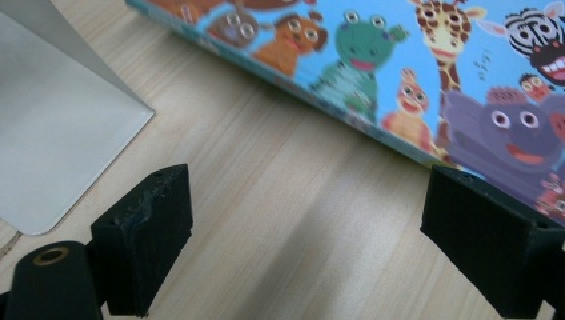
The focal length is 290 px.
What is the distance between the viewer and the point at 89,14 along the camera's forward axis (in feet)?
0.572

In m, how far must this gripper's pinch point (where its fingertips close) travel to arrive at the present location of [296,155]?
0.049

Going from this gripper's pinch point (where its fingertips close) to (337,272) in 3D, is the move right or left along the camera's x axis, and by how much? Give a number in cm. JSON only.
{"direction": "right", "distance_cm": 1.8}

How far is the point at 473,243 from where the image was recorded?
7.6 centimetres

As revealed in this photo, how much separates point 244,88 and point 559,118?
0.167m

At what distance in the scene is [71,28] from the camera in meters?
0.121

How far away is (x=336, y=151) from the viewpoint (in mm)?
165

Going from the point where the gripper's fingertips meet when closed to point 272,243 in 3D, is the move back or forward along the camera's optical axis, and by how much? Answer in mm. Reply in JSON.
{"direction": "forward", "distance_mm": 33}

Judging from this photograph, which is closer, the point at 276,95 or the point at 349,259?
the point at 349,259

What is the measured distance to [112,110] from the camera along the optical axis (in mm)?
157

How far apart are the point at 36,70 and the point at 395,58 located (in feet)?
0.647

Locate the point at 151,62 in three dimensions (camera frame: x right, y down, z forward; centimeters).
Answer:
(-7.7, -5.8, 16.9)

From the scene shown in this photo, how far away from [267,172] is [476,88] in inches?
4.75

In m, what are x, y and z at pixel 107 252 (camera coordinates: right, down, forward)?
(-0.038, 0.020, 0.062)

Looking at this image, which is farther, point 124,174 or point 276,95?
point 276,95

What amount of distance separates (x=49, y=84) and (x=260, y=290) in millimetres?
157

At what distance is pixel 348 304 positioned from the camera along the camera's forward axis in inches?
5.59

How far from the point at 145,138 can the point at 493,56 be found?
7.73 inches

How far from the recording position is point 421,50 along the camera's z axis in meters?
0.160

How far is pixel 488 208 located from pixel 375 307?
0.094 m

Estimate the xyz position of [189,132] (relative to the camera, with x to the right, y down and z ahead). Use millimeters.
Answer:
(-51, -15, 159)

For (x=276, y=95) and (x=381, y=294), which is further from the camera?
(x=276, y=95)

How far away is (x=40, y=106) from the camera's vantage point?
6.02 inches

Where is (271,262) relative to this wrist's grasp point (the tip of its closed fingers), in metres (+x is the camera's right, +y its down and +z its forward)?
(-0.015, 0.043, 0.031)

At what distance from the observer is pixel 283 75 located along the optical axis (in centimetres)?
14.8
